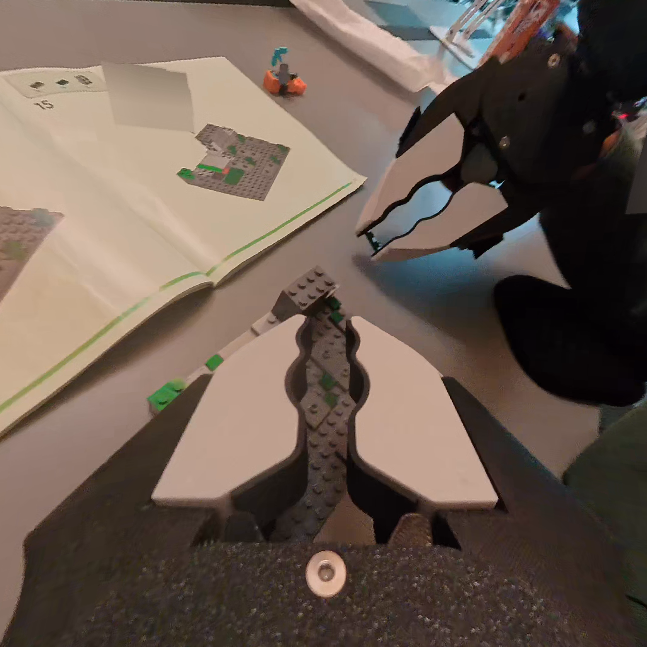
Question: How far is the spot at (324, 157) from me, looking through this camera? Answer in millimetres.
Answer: 319 mm

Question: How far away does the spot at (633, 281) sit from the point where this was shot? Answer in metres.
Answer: 0.286 m

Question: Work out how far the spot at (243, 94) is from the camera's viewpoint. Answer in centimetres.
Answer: 31.4 cm

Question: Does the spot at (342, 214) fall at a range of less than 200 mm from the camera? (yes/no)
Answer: no

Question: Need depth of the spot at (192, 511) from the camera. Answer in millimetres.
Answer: 60 mm

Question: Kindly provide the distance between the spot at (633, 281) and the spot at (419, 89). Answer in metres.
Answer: 0.364 m

